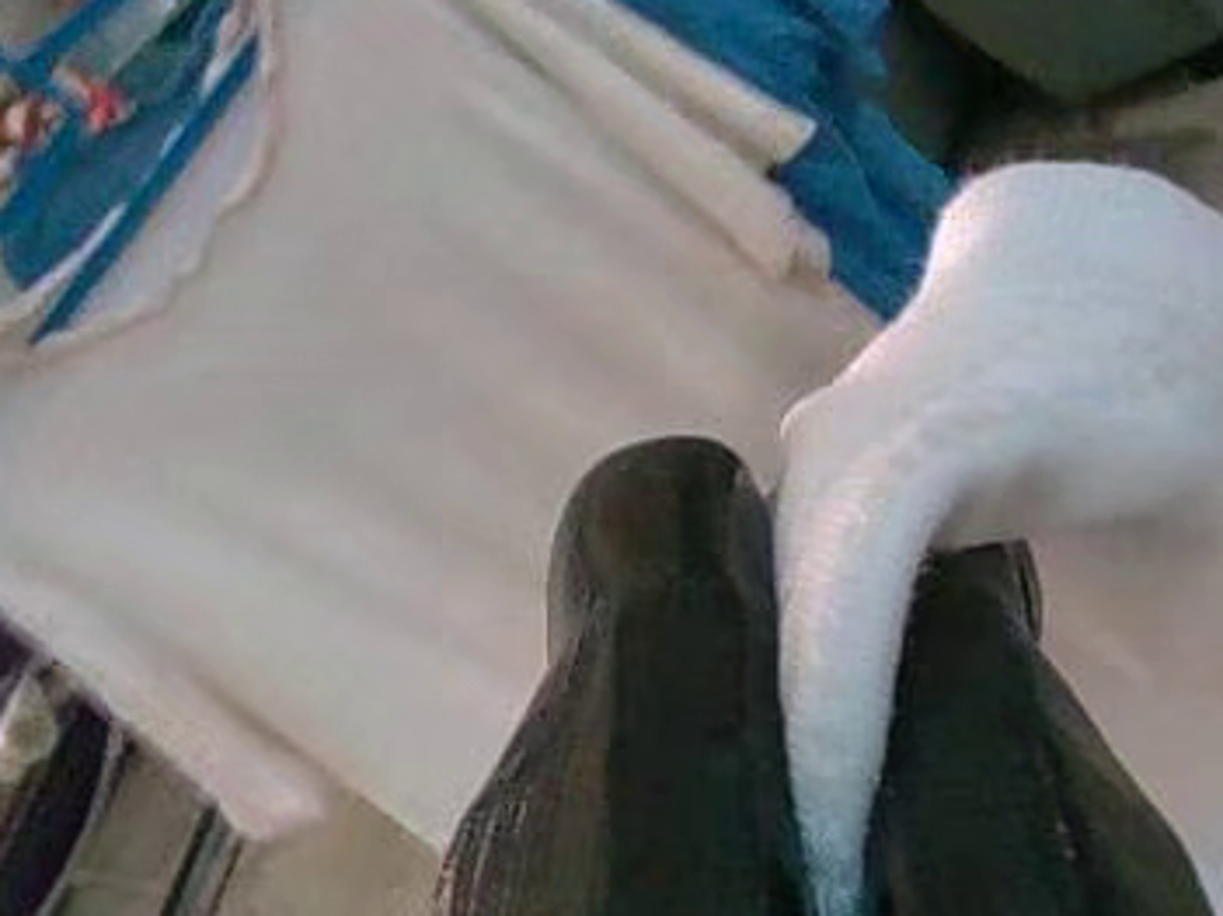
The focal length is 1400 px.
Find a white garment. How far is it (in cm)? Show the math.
Location: (482, 242)
Opposite edges: (94, 691), (646, 26)
Span in pixels = sqrt((646 - 94)^2 + (691 - 26)^2) = 864 px
Actual span ≈ 44.7 cm
Distance = focal length * actual span / span in pixels = 1400 * 44.7 / 864 = 72.4 cm
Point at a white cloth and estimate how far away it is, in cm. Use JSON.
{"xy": [1109, 388], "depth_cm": 7.8}
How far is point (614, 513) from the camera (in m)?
0.077
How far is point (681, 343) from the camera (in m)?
0.751
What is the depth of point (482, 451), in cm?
73.9
